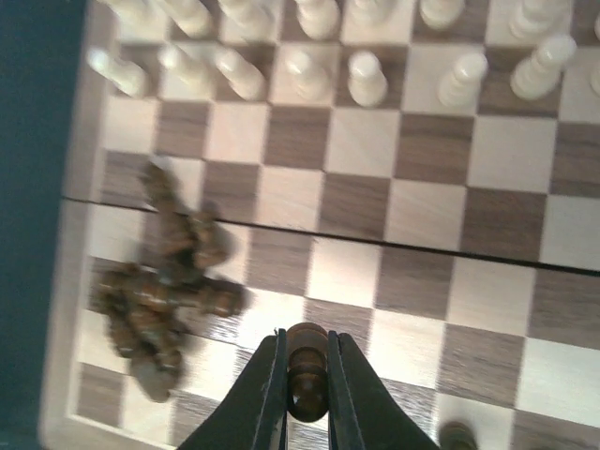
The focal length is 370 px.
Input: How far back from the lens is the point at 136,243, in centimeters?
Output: approx. 19.2cm
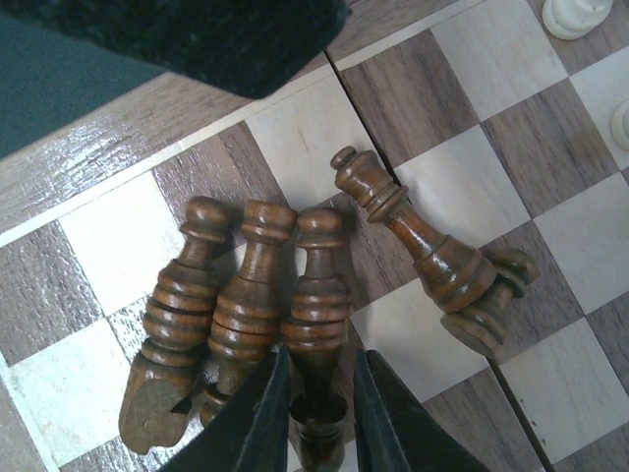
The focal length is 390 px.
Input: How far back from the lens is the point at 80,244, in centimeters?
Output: approx. 10.6cm
